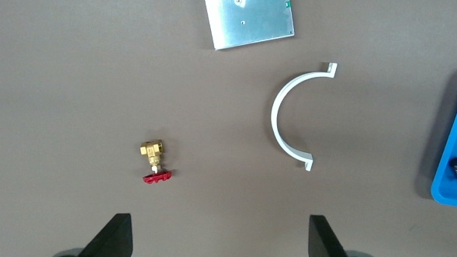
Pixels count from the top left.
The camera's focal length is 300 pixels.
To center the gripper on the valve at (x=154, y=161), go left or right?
I'm going with left.

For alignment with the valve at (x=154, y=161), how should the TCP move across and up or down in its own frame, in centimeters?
Move the gripper 14.6 centimeters left and 5.2 centimeters down.

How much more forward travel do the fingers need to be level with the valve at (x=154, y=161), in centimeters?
38.0 centimeters or so.

